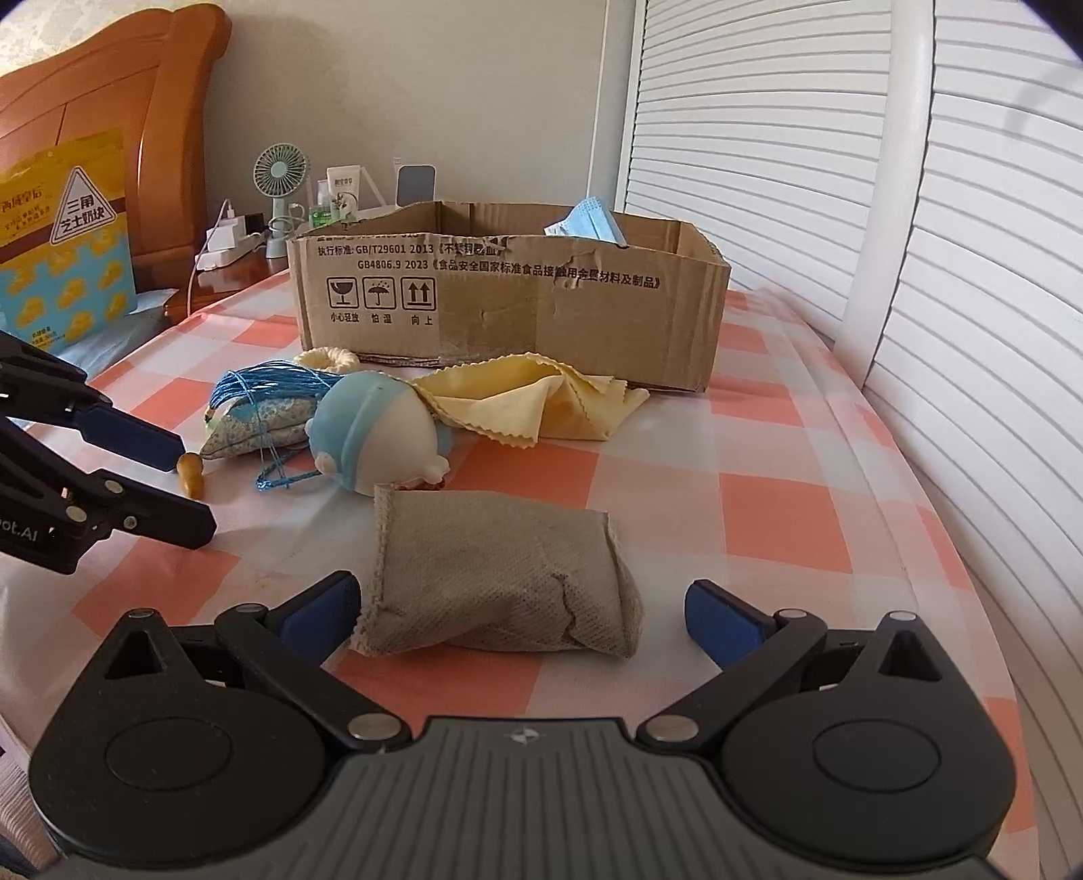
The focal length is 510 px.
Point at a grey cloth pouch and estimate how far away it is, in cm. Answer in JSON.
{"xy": [472, 569], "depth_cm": 14.0}
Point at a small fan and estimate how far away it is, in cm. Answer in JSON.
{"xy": [279, 169], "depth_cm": 70.2}
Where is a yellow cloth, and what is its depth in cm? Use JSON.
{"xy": [516, 399], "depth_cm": 19.4}
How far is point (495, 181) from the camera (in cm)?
95.9
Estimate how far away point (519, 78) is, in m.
0.83
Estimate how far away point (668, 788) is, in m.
0.04
